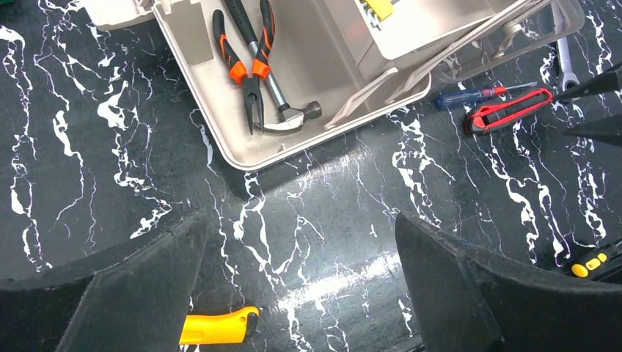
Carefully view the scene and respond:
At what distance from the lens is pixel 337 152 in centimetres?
39.4

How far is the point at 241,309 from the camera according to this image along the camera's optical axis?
0.33 metres

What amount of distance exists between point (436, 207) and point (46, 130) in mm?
461

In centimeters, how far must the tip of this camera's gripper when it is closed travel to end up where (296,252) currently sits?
22.5

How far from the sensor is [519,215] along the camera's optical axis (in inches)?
16.82

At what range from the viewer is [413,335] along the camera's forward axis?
0.37m

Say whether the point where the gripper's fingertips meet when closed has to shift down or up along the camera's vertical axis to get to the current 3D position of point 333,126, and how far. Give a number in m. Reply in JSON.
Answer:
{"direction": "up", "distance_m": 0.068}

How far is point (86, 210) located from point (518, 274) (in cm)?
38.2

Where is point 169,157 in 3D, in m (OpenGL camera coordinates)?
(-0.154, 0.025, -0.357)

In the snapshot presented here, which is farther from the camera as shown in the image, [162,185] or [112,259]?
[162,185]

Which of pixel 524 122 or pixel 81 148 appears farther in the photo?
pixel 524 122

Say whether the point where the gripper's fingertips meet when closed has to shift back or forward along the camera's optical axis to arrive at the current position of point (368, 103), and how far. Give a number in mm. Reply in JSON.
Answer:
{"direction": "forward", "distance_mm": 168}

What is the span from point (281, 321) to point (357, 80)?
0.31 metres

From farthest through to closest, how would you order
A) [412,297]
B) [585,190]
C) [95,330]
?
[585,190] > [412,297] > [95,330]

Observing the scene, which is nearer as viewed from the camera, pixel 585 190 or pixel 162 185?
pixel 162 185

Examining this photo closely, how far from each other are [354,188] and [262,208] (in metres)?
0.11

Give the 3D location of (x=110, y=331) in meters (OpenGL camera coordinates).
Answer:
(-0.047, -0.037, -0.076)

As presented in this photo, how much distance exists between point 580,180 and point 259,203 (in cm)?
46.3

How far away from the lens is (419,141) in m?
0.42

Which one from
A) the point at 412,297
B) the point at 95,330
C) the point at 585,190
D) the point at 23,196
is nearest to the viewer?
the point at 95,330

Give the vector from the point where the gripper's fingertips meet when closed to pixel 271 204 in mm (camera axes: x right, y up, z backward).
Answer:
(-37, -11, -219)

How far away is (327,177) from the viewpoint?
0.39m

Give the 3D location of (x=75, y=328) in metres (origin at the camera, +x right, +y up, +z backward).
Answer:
(-0.047, -0.031, -0.064)

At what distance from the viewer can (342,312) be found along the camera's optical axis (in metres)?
0.36

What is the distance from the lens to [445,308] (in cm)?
9.8

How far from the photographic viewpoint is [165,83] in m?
0.37

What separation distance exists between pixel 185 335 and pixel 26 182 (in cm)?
23.0
